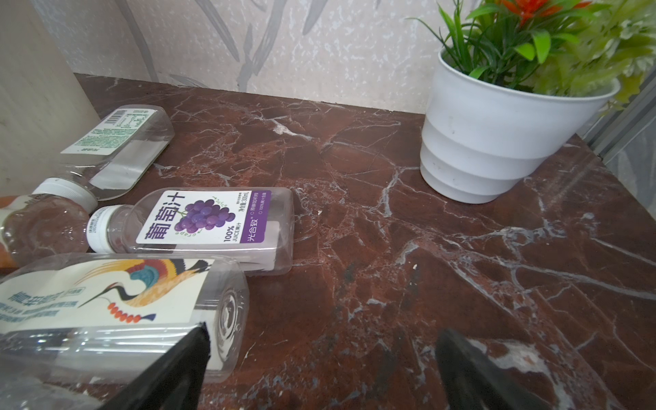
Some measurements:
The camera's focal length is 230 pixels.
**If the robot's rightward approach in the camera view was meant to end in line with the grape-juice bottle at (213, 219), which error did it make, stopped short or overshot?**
overshot

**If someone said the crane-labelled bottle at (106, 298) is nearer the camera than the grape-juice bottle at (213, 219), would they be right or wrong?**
right

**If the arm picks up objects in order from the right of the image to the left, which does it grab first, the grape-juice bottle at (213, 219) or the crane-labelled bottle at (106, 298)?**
the grape-juice bottle

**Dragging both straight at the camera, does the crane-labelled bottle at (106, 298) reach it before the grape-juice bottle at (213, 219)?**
yes

